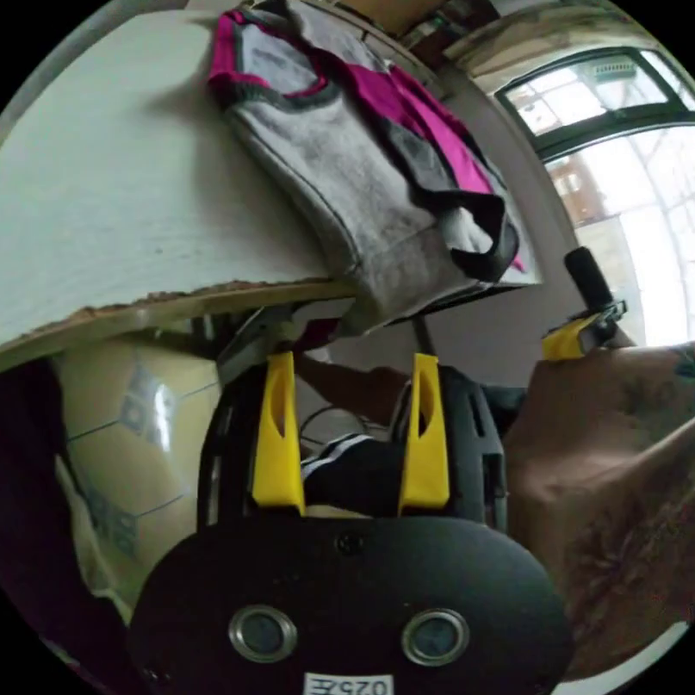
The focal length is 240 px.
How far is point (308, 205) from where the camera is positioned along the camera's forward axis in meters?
0.12

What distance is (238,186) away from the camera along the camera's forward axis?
0.336 ft

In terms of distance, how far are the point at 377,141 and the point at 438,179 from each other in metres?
0.09

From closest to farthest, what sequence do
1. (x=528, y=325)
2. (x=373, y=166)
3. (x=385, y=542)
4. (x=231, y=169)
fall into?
(x=385, y=542)
(x=231, y=169)
(x=373, y=166)
(x=528, y=325)

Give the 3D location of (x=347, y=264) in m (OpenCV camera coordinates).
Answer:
(0.000, -0.045, 0.127)

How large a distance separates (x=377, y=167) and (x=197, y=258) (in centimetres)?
15.3

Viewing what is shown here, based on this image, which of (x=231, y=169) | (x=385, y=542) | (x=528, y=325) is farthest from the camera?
(x=528, y=325)

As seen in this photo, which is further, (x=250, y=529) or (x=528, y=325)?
(x=528, y=325)

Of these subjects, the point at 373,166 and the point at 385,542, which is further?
the point at 373,166

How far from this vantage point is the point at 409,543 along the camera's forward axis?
0.140 feet

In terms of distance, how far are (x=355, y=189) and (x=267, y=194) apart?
0.185ft

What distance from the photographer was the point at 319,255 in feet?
0.42

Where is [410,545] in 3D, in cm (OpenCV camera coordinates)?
(1.4, 4.5, 4.2)

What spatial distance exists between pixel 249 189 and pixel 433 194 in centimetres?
14.9

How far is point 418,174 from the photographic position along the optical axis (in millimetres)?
189

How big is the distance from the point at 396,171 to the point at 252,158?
0.13 m

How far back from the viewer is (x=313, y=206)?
115 millimetres

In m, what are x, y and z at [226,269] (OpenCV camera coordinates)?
(-0.054, -0.035, 0.097)

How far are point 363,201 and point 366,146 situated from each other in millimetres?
77

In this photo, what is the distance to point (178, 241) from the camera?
0.08 meters

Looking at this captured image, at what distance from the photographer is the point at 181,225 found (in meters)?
0.08

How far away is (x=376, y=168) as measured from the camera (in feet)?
0.52

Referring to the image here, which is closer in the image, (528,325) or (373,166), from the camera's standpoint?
(373,166)
